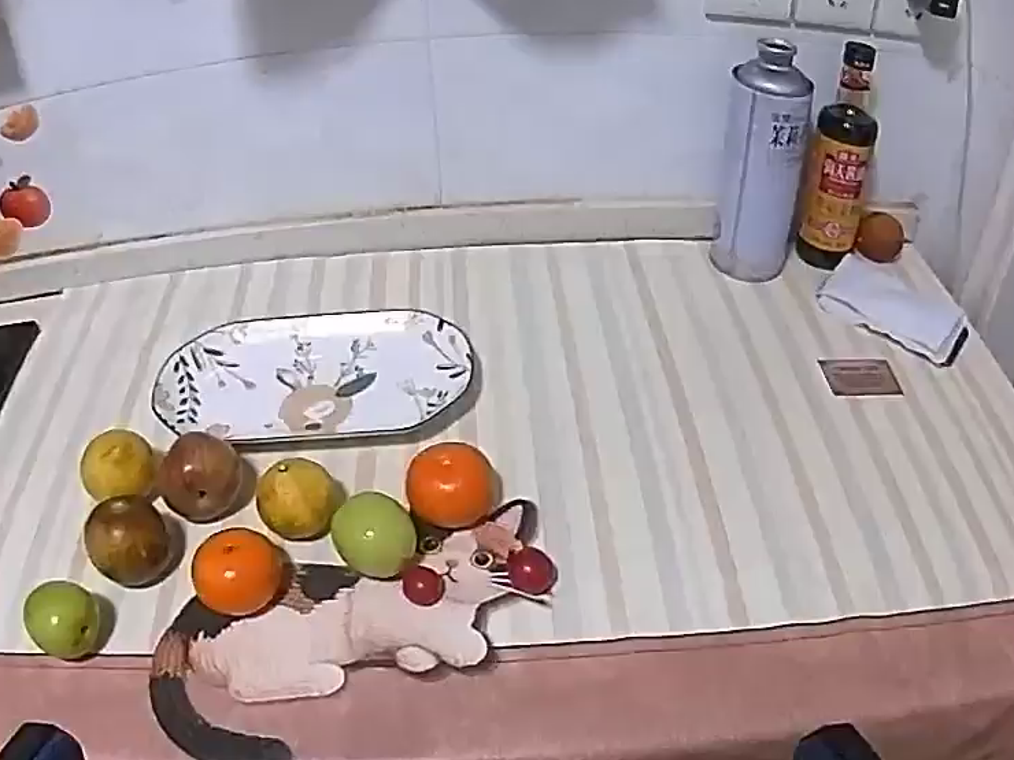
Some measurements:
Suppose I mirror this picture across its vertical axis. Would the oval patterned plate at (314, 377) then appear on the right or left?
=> right
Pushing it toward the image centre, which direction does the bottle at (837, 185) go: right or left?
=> left
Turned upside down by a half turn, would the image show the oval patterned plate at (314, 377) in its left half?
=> no
